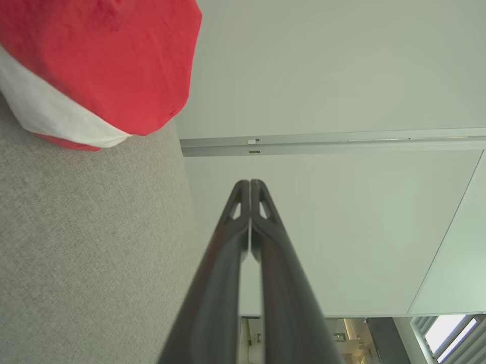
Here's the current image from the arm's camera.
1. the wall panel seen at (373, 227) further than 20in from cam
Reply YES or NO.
YES
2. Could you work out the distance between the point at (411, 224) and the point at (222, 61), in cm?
approx. 87.9cm
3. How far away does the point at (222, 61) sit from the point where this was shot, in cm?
approx. 65.1cm
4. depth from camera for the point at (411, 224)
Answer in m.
approx. 0.918m
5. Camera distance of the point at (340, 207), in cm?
approx. 90.4cm
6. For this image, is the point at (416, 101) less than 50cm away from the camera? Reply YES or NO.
NO
